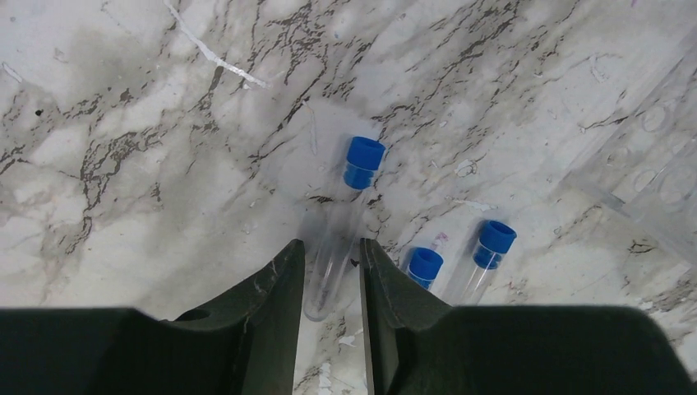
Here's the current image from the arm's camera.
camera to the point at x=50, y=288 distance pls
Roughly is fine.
Looks like 15 centimetres.
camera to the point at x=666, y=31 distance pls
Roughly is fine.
Looks like 13 centimetres.
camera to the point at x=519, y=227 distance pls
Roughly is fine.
Looks like 16 centimetres.
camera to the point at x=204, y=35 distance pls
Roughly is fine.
Looks like 12 centimetres.
